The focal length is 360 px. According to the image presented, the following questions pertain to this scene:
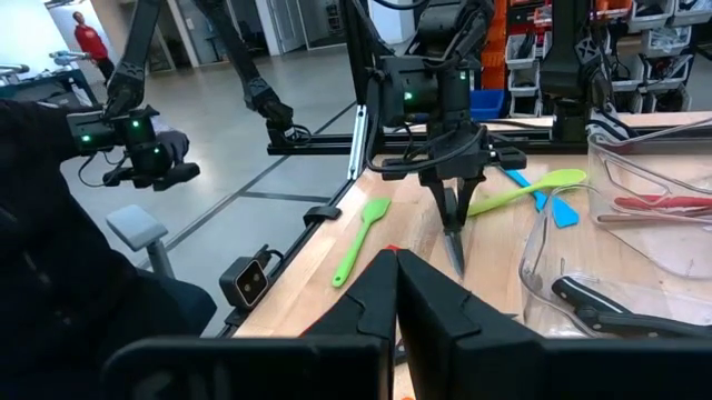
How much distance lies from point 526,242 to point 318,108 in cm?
359.4

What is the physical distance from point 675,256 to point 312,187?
2.315 meters

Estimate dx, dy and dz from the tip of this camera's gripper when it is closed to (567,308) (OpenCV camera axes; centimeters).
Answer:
(20.3, 9.0, 25.1)

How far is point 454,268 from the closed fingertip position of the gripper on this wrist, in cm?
35.3

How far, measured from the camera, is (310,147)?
83.8 centimetres

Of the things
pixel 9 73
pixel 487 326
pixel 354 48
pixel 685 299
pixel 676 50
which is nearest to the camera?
pixel 487 326

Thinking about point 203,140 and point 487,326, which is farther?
point 203,140

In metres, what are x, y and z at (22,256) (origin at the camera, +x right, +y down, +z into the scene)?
(-0.524, 0.086, 0.556)

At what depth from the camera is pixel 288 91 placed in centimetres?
468.2

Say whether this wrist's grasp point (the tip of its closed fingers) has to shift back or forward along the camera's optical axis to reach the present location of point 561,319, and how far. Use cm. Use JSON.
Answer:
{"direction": "forward", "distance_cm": 24.1}

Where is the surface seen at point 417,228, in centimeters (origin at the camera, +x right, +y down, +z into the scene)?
(8.8, 3.9, 52.1)

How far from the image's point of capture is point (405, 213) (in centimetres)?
56.0

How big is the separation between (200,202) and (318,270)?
8.163ft

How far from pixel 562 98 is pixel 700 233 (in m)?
0.275

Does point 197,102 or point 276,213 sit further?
point 197,102

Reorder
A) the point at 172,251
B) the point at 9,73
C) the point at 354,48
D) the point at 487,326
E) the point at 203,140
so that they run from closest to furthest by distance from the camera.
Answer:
1. the point at 487,326
2. the point at 354,48
3. the point at 172,251
4. the point at 203,140
5. the point at 9,73

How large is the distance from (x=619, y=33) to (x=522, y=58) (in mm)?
462

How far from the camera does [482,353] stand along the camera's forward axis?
1.89 inches

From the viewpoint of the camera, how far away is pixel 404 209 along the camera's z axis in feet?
1.870

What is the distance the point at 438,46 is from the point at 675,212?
0.351 m

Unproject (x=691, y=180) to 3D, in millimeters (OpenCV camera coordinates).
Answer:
(460, -29, 488)

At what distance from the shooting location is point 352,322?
0.062 m

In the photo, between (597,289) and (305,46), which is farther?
(305,46)

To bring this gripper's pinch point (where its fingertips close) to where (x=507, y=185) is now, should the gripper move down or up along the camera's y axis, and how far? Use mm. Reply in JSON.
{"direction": "up", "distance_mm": 45}

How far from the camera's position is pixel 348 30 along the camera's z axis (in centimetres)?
64.6

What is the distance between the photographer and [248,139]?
12.664ft

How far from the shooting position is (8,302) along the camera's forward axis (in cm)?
54.8
